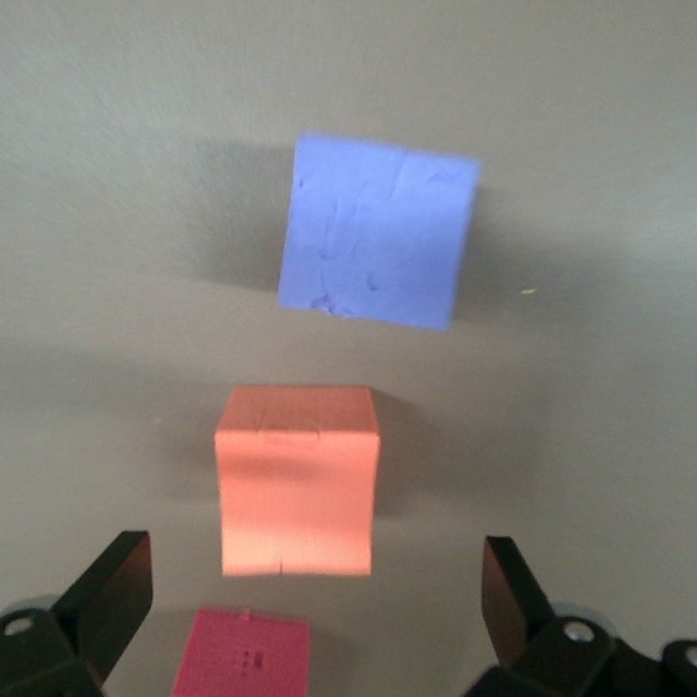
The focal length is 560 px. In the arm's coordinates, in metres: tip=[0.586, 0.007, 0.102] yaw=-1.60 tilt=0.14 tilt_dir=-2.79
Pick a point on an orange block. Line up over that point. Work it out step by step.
Orange block: pixel (298, 478)
Spot straight below the gripper: (318, 484)
Gap right in the image ≈ -0.008 m
Gap up in the image ≈ 0.004 m
Image right, in the arm's axes = (cos(yaw), sin(yaw)) = (cos(-1.60), sin(-1.60)) = (-0.029, -1.000)
Image up, in the arm's axes = (-sin(yaw), cos(yaw)) = (1.000, -0.029)
Move = gap right × image right + gap up × image up = -0.008 × (-0.029, -1.000) + 0.004 × (1.000, -0.029) = (0.004, 0.008) m
Target = tip + move = (0.586, 0.007) + (0.004, 0.008) = (0.590, 0.015) m
Distance to move = √(0.004² + 0.008²) = 0.009 m
Lined up before moving (within 0.02 m)? 0.009 < 0.02, so yes
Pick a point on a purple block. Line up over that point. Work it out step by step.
Purple block: pixel (381, 230)
Spot straight below the gripper: (318, 484)
Gap right in the image ≈ 0.024 m
Gap up in the image ≈ 0.096 m
Image right, in the arm's axes = (cos(yaw), sin(yaw)) = (cos(-1.60), sin(-1.60)) = (-0.029, -1.000)
Image up, in the arm's axes = (-sin(yaw), cos(yaw)) = (1.000, -0.029)
Move = gap right × image right + gap up × image up = 0.024 × (-0.029, -1.000) + 0.096 × (1.000, -0.029) = (0.095, -0.027) m
Target = tip + move = (0.586, 0.007) + (0.095, -0.027) = (0.681, -0.020) m
Distance to move = √(0.095² + (-0.027)²) = 0.099 m
Lined up before moving (within 0.02 m)? 0.099 ≥ 0.02, so no
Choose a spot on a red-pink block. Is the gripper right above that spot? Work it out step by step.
Red-pink block: pixel (246, 657)
Spot straight below the gripper: (318, 484)
Gap right in the image ≈ -0.040 m
Gap up in the image ≈ -0.103 m
Image right, in the arm's axes = (cos(yaw), sin(yaw)) = (cos(-1.60), sin(-1.60)) = (-0.029, -1.000)
Image up, in the arm's axes = (-sin(yaw), cos(yaw)) = (1.000, -0.029)
Move = gap right × image right + gap up × image up = -0.040 × (-0.029, -1.000) + (-0.103) × (1.000, -0.029) = (-0.102, 0.043) m
Target = tip + move = (0.586, 0.007) + (-0.102, 0.043) = (0.484, 0.050) m
Distance to move = √((-0.102)² + 0.043²) = 0.111 m
Lined up (within 0.02 m)? 0.111 ≥ 0.02, so no
